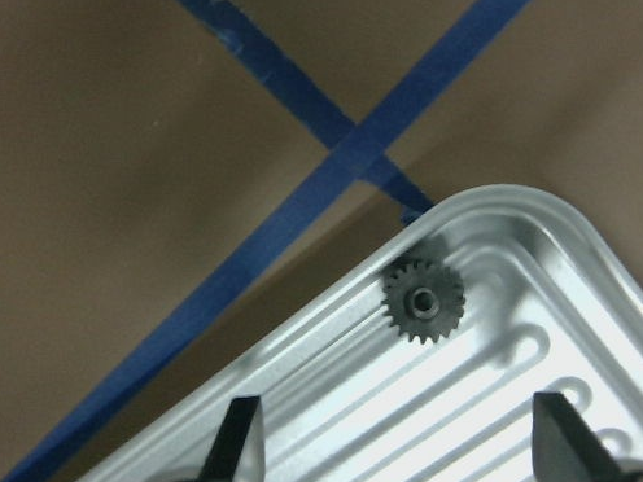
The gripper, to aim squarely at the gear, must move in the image up.
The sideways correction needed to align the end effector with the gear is 0.8 centimetres to the right.
